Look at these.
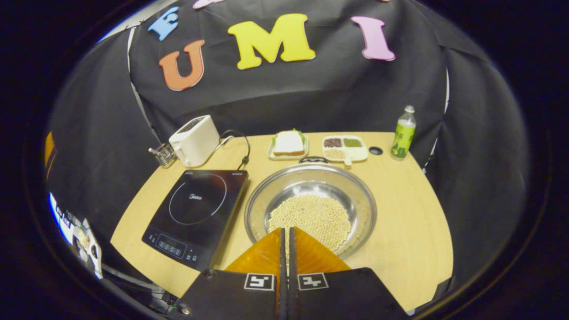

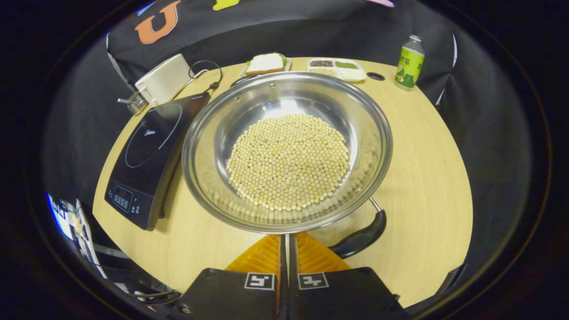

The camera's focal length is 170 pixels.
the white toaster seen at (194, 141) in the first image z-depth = 0.56m.
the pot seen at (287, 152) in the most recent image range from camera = 0.22m.
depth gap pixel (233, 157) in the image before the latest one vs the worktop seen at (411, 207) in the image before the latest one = 0.32m.
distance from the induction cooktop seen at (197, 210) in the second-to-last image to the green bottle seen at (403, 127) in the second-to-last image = 0.66m.
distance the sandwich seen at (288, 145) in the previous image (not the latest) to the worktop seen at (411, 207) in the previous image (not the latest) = 0.47m.
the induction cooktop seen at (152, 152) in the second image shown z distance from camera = 0.25m.
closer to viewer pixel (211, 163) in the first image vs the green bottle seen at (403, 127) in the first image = The green bottle seen at (403, 127) in the first image.
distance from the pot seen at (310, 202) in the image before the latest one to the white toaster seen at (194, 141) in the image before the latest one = 0.50m.
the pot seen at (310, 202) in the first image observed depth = 0.40m.
